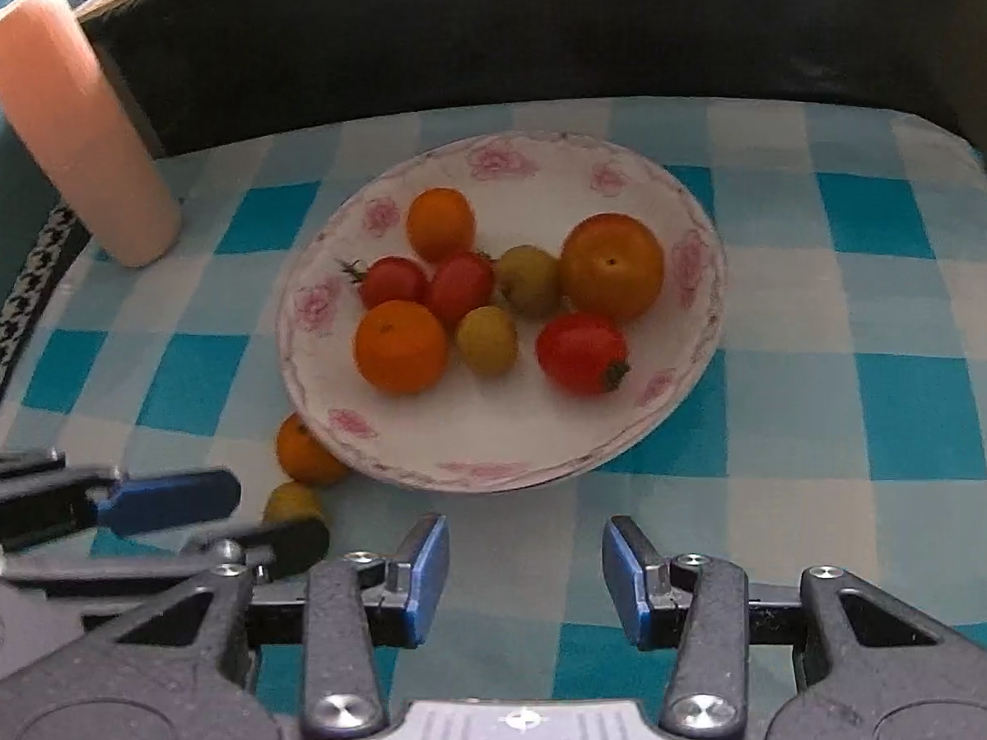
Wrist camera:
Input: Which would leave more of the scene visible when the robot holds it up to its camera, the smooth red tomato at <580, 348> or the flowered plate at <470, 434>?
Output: The smooth red tomato
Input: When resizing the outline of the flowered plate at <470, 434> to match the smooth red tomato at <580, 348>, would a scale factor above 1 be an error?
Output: Yes
